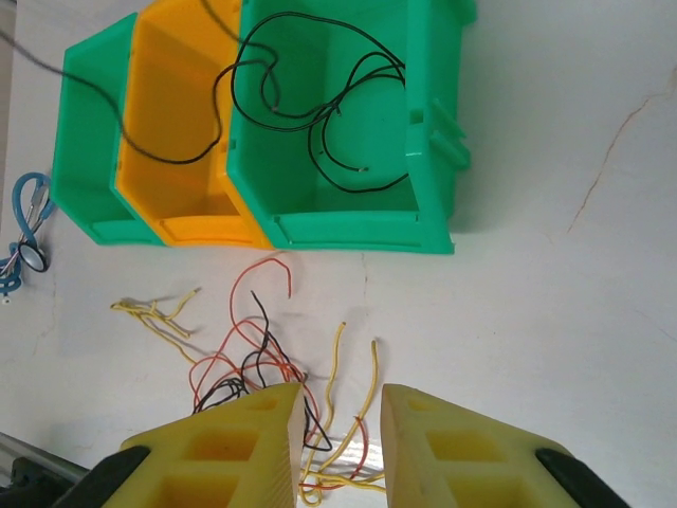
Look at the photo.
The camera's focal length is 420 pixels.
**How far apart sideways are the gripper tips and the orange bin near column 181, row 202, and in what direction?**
13.3 cm to the left

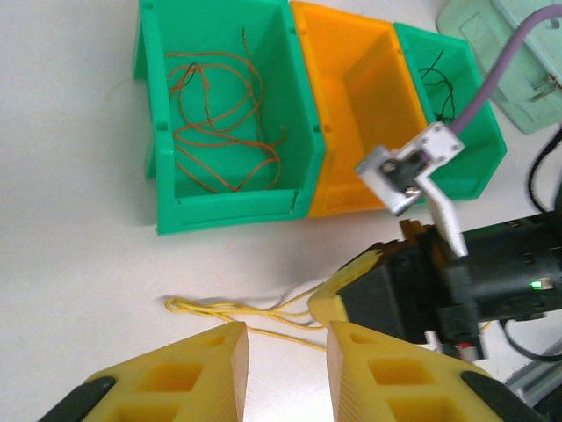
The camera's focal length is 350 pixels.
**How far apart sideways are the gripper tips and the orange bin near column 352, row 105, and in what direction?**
7.6 cm to the right

